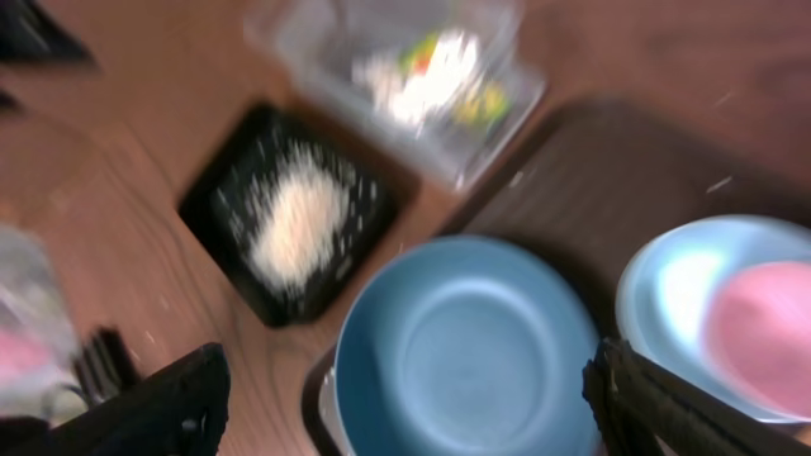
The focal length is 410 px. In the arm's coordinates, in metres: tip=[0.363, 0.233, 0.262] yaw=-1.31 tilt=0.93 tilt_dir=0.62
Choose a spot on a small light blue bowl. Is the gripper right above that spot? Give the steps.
Small light blue bowl: at (688, 261)
Spot straight below the gripper: (549, 399)
Offset right in the picture ≈ 0.110 m
Offset up in the picture ≈ 0.090 m
Picture right, in the arm's axes = (cos(yaw), sin(yaw)) = (cos(-1.31), sin(-1.31)) = (0.258, -0.966)
Picture up, in the arm's axes = (-sin(yaw), cos(yaw)) = (0.966, 0.258)
Move = offset right × picture right + offset up × picture up = 0.110 × (0.258, -0.966) + 0.090 × (0.966, 0.258) = (0.115, -0.083) m
Goal = tip + move = (0.363, 0.233) + (0.115, -0.083) = (0.478, 0.150) m
Distance to move = √(0.115² + (-0.083)²) = 0.142 m
Lined up (within 0.02 m)? 0.142 ≥ 0.02, so no
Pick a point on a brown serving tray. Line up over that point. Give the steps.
Brown serving tray: at (612, 177)
Spot straight below the gripper: (549, 399)
Offset right in the picture ≈ 0.075 m
Offset up in the picture ≈ 0.173 m
Picture right, in the arm's axes = (cos(yaw), sin(yaw)) = (cos(-1.31), sin(-1.31)) = (0.258, -0.966)
Picture up, in the arm's axes = (-sin(yaw), cos(yaw)) = (0.966, 0.258)
Move = offset right × picture right + offset up × picture up = 0.075 × (0.258, -0.966) + 0.173 × (0.966, 0.258) = (0.186, -0.028) m
Goal = tip + move = (0.363, 0.233) + (0.186, -0.028) = (0.549, 0.205) m
Distance to move = √(0.186² + (-0.028)²) = 0.188 m
Lined up to begin with (within 0.02 m)? 0.188 ≥ 0.02, so no
